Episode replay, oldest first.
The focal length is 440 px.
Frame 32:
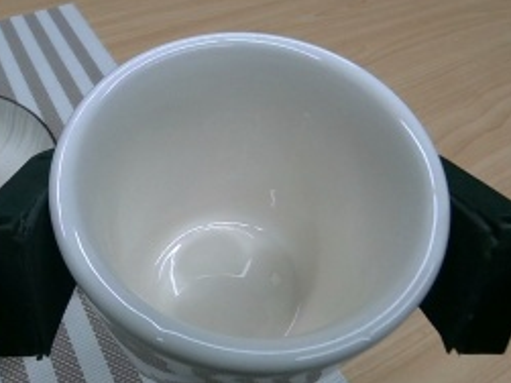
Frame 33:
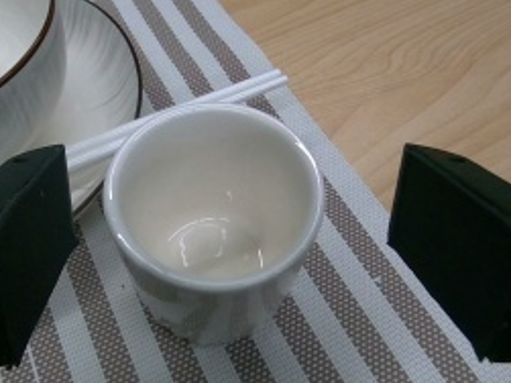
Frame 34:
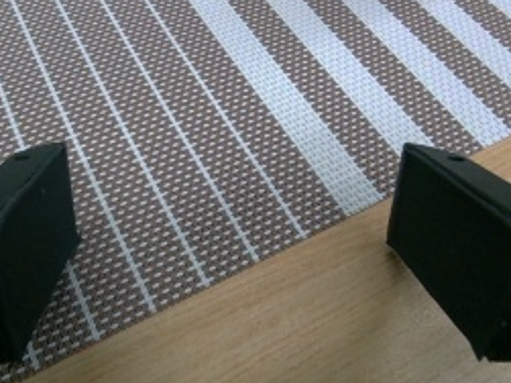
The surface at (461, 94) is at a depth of 0.14 m.
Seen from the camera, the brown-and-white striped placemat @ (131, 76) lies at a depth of 0.13 m.
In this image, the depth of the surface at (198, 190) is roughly 0.11 m.
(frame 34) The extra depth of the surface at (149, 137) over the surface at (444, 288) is 0.03 m.
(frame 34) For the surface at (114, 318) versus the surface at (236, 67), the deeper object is the surface at (236, 67).
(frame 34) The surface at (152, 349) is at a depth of 0.09 m.
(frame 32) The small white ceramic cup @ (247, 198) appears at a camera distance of 0.12 m.
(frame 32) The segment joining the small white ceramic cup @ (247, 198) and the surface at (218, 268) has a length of 0.02 m.
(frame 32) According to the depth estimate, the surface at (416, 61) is 0.39 m from the camera.
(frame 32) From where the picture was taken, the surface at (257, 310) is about 0.11 m away.
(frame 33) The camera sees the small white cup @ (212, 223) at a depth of 0.19 m.
